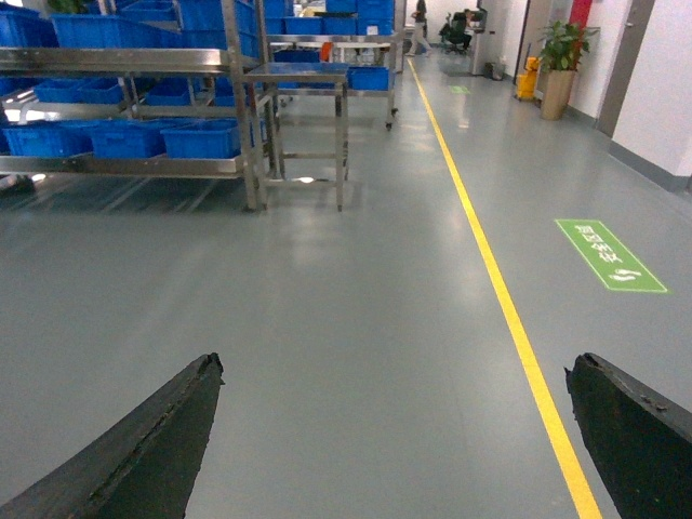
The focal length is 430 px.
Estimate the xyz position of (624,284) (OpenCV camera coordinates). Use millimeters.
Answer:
(1242, 71, 1978)

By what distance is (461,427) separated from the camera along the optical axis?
1.301 meters

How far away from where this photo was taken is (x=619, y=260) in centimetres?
218.0

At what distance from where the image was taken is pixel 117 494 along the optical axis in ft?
0.205

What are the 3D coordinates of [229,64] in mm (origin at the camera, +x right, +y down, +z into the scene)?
(-628, -1047, 2203)

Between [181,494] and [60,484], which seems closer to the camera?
[60,484]

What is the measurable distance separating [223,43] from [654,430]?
2926 mm

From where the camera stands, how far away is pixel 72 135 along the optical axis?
8.024 ft

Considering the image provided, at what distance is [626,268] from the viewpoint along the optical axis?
210.6cm

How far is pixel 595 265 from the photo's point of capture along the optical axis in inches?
83.91

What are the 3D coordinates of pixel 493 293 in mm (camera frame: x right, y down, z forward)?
(617, 106, 1908)

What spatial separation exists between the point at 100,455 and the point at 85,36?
2710 millimetres

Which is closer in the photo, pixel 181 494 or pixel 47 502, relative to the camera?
pixel 47 502

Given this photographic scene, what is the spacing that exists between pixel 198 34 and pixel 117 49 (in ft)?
1.781

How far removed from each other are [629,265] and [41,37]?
10.459 feet

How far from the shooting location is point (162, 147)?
2.569m

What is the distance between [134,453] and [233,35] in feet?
8.098

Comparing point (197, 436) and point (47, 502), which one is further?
point (197, 436)

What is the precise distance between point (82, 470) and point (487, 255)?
224.7cm

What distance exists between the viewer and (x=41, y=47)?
222.1cm

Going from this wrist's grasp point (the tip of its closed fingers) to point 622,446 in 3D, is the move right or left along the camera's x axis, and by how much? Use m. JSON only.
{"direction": "right", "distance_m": 0.043}

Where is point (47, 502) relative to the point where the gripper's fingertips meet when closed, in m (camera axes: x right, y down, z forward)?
(-0.050, 0.009, -0.042)

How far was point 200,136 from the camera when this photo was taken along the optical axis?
2.320 meters

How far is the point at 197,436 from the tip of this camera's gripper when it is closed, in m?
0.044
